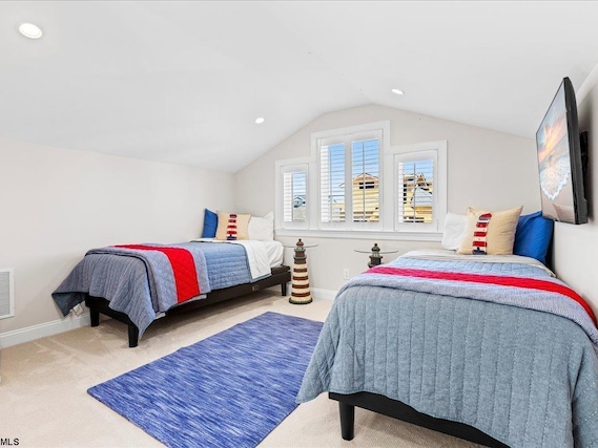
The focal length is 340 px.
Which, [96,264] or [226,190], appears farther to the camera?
[226,190]

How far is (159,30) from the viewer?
7.59 ft

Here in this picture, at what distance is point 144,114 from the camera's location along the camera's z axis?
3175mm

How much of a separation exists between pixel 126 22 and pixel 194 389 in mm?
2370

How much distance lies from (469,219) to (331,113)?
219 centimetres

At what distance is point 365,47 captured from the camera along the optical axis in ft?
7.18

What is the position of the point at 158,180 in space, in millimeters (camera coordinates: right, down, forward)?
(-1688, -519, 4082)

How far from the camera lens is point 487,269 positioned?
211 centimetres

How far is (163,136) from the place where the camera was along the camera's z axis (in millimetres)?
3601

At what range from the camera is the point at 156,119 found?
329 centimetres

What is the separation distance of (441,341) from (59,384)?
232 cm

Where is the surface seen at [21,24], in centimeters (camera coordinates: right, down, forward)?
(-163, -118, 202)

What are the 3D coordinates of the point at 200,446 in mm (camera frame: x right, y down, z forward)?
(-457, 1034, 1571)

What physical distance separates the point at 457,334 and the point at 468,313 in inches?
3.7

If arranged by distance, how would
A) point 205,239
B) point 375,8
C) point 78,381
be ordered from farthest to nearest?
point 205,239
point 78,381
point 375,8

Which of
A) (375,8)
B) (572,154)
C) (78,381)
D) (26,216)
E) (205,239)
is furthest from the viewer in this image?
(205,239)

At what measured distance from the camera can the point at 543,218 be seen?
2.63 metres

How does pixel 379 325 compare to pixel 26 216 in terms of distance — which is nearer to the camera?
pixel 379 325

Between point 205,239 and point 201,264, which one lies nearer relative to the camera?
point 201,264

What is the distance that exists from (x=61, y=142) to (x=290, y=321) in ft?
8.93

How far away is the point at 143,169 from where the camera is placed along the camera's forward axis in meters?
3.92

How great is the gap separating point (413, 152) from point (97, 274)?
337cm

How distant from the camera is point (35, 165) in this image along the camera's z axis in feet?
9.90
